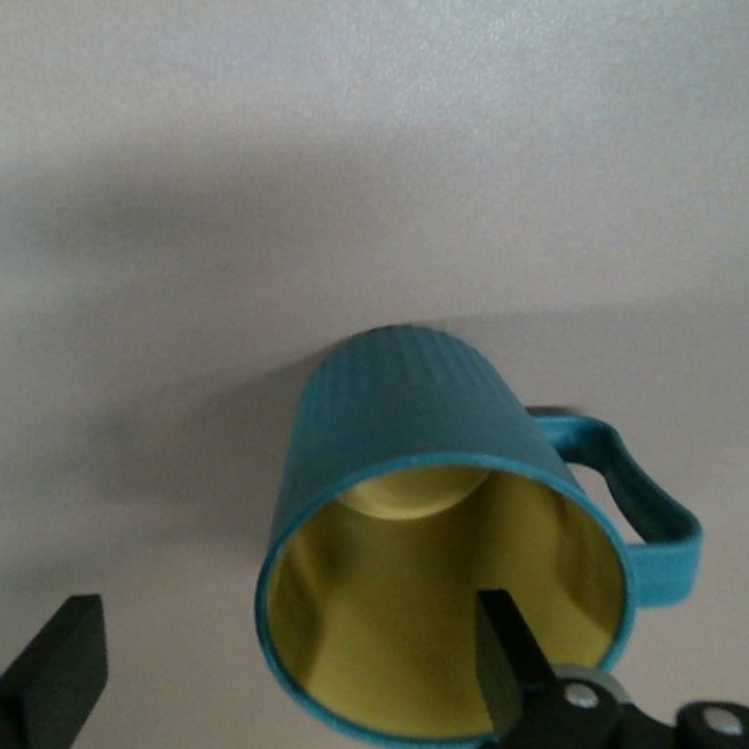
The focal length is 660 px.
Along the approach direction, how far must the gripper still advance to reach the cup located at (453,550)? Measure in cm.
5.6 cm
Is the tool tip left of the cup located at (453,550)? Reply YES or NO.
YES
